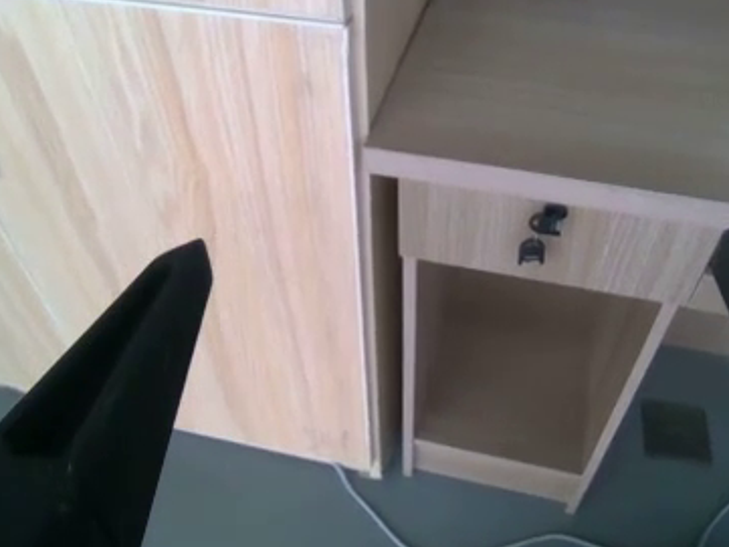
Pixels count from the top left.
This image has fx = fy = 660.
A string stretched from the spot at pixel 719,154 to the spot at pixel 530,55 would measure 199 millimetres.
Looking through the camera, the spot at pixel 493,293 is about 1085 millimetres away.
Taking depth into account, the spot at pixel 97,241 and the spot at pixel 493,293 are 623 millimetres apart.
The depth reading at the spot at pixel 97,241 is 713 millimetres.
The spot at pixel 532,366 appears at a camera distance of 999 millimetres.
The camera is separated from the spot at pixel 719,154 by 531 millimetres.
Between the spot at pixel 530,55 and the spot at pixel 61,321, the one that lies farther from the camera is the spot at pixel 61,321.
